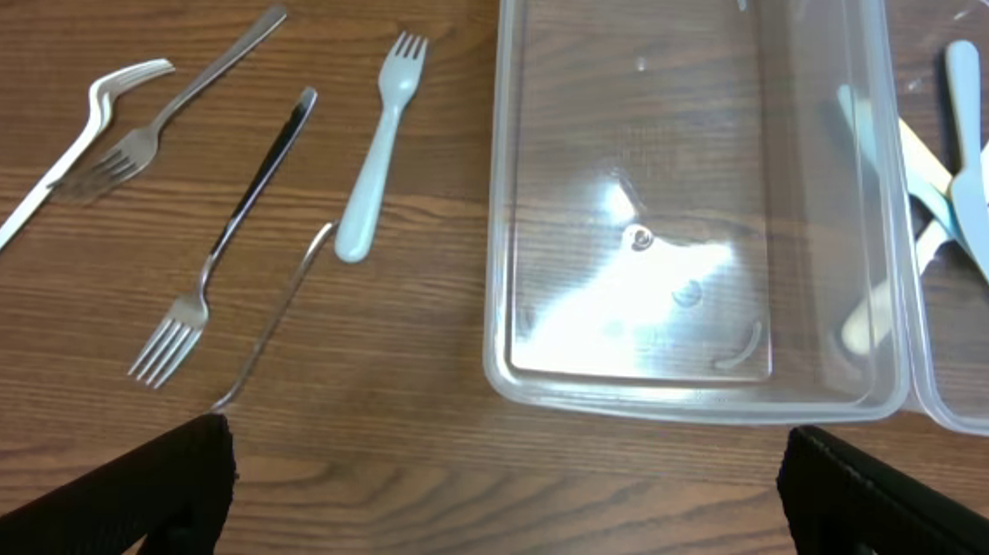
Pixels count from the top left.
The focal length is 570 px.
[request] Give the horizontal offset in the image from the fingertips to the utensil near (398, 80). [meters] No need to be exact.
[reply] left 0.07 metres
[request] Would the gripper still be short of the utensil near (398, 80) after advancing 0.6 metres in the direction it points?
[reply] no
